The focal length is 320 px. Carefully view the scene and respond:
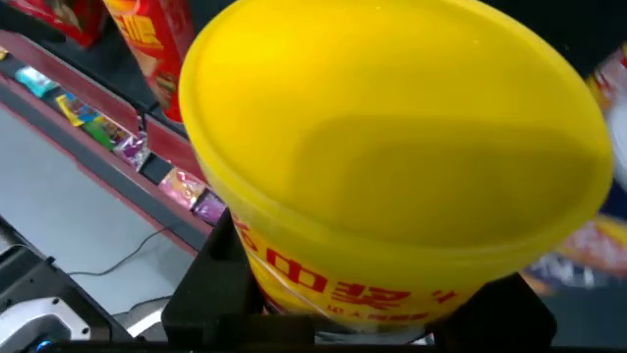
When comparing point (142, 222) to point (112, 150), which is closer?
point (112, 150)

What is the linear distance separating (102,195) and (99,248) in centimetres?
22.1

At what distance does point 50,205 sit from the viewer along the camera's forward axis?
1.303 m

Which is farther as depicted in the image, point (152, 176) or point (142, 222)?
point (142, 222)

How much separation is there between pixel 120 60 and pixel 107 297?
41.89 inches

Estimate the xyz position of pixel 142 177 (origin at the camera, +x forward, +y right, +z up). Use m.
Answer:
(0.834, -0.443, -0.004)

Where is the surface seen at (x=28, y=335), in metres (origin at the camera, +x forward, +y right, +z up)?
(0.413, -0.364, -0.203)

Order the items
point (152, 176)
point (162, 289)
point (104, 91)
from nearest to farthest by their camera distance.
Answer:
1. point (104, 91)
2. point (152, 176)
3. point (162, 289)

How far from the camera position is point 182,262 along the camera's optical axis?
4.004 feet

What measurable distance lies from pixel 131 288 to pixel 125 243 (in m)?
0.174

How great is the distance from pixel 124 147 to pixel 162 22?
2.281ft

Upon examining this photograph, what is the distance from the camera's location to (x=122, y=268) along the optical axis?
1.212 metres

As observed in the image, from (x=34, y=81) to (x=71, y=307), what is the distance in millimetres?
882

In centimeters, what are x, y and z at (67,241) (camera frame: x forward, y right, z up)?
(124.6, -95.6, -25.2)

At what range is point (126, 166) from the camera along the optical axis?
0.854 m

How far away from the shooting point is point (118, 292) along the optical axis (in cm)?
118.0

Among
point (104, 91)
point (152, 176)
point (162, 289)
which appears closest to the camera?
point (104, 91)

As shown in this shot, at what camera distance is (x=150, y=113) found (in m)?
0.394

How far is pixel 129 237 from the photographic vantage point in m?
1.251

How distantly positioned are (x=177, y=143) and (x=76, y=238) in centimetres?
119.6

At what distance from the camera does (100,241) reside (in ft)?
4.085

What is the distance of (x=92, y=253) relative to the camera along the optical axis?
122.8 cm
